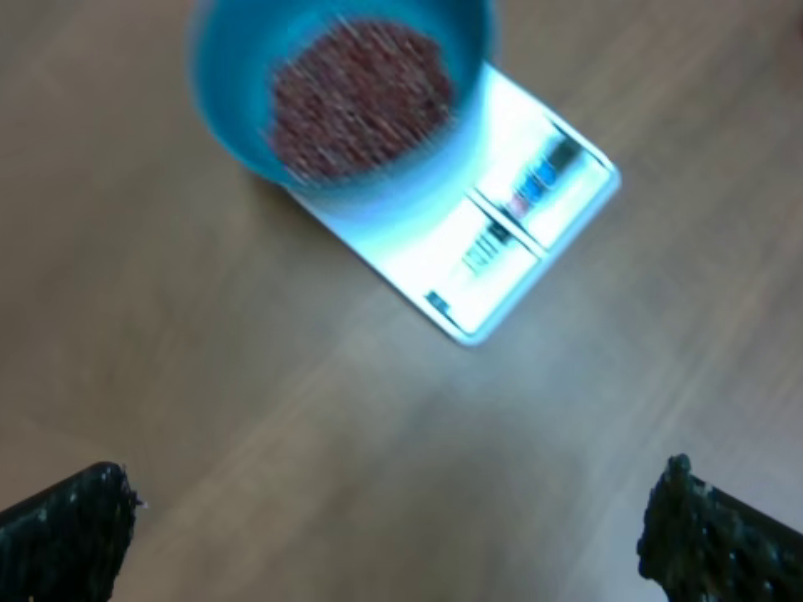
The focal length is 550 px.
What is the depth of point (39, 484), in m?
0.379
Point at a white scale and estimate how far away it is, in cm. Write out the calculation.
Position in the image: (467, 224)
Edge pixels: (384, 276), (538, 102)
Span in the image = √((538 - 384)² + (276 - 102)²) = 232 px
True span ≈ 15.2 cm
Depth = focal length × true span / span in the image = 550 × 15.2 / 232 = 36.0 cm
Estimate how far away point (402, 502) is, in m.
0.343
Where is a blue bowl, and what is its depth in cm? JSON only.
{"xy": [251, 32], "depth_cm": 33.4}
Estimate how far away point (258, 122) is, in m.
0.344
